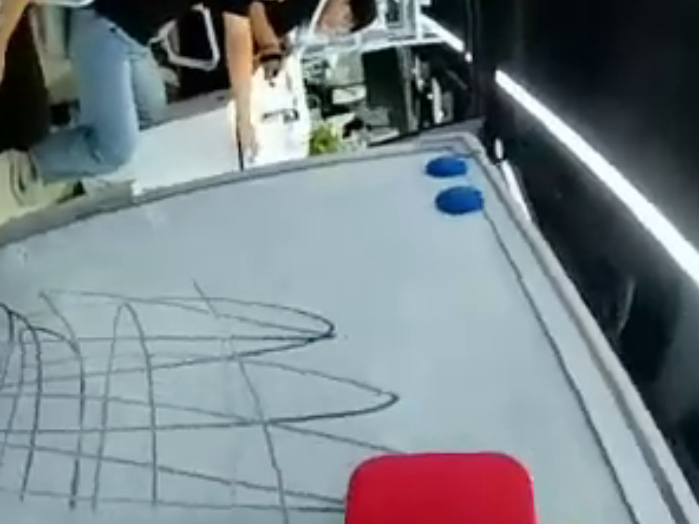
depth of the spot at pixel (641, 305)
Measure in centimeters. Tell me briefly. The spot at pixel (641, 305) sits 248.0 centimeters from the camera.
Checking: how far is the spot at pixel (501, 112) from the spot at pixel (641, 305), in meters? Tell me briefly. Going straight from the spot at pixel (501, 112) to the spot at pixel (641, 305) covers 2.309 meters.
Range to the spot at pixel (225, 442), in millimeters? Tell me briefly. The distance from the camera to the spot at pixel (225, 442) is 169 millimeters.
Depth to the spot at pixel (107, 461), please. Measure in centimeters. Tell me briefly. The camera sees the spot at pixel (107, 461) at a depth of 16.9 centimeters.
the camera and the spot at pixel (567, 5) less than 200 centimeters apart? Nope.
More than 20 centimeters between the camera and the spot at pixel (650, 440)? Nope.
